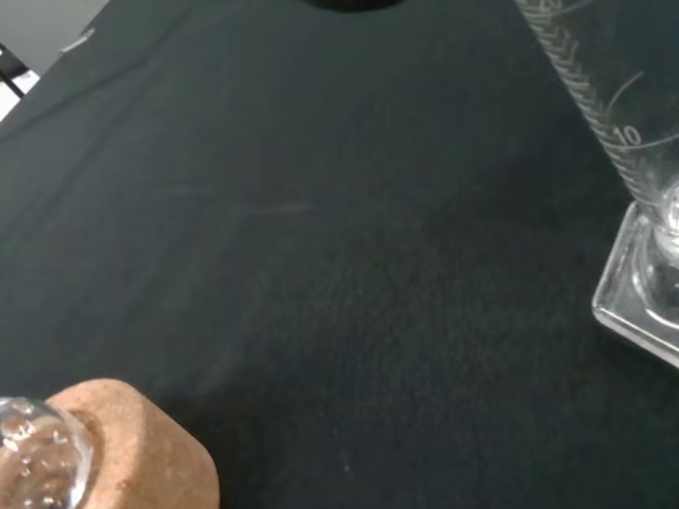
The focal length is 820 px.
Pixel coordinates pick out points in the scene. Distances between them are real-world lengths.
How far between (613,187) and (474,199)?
0.042 m

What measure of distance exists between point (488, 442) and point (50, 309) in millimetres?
250

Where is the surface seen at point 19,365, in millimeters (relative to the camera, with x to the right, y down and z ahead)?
(-132, 46, 341)

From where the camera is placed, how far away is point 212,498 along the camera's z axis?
20.6 cm

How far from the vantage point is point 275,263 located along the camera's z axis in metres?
0.278

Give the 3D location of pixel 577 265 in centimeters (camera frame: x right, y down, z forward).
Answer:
(5.6, 0.3, 19.5)

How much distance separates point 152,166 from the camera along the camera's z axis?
422 millimetres

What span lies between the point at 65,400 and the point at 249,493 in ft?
0.199

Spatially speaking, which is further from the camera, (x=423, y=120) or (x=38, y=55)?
(x=38, y=55)

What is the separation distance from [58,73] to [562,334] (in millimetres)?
675

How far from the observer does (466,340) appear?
0.199 metres

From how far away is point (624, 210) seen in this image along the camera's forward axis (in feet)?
0.652

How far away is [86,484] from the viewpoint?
191 millimetres

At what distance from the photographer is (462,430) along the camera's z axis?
7.09 inches

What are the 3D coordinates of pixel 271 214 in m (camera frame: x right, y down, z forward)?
(-0.025, -0.015, 0.305)

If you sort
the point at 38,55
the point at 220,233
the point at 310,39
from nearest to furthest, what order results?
the point at 220,233, the point at 310,39, the point at 38,55

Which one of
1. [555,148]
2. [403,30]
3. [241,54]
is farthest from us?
[241,54]

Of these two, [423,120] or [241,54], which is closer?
[423,120]

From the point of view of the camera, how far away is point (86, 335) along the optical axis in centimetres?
32.4

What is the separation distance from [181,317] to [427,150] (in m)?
0.104

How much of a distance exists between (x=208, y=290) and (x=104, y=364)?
0.155ft

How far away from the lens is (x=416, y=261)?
0.761ft

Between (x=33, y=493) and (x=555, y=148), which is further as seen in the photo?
(x=555, y=148)
